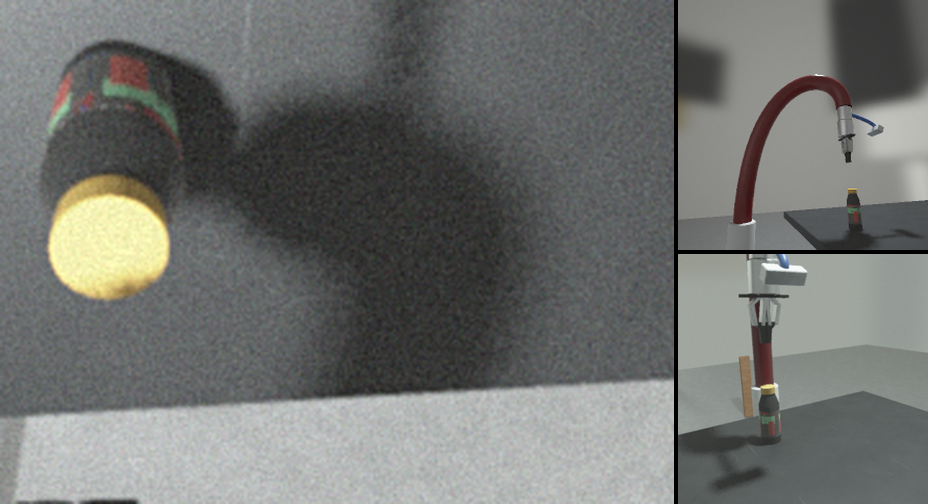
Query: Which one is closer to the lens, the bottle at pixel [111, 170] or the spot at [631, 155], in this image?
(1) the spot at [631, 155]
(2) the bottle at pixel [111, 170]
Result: (2) the bottle at pixel [111, 170]
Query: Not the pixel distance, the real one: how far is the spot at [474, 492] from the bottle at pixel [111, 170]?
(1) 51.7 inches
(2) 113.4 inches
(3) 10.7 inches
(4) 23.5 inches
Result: (1) 51.7 inches
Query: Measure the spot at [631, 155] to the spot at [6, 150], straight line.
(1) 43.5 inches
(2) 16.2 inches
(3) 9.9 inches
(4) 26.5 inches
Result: (3) 9.9 inches
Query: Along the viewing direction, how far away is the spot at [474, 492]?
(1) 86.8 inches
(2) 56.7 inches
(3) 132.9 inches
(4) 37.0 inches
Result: (2) 56.7 inches
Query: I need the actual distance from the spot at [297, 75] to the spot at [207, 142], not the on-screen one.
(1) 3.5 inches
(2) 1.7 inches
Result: (2) 1.7 inches
